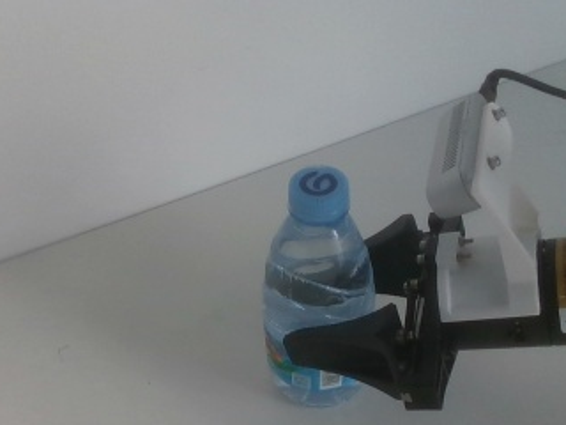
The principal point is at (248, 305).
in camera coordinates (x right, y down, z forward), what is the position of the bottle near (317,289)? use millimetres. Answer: [37, -8, 438]
